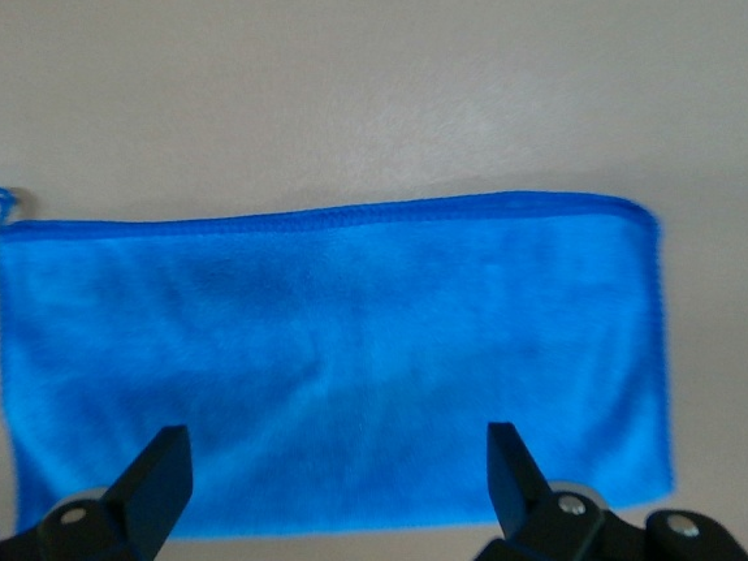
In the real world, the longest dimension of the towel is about thirty centimetres.
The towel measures fifteen centimetres across.
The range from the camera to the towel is twenty-three centimetres.
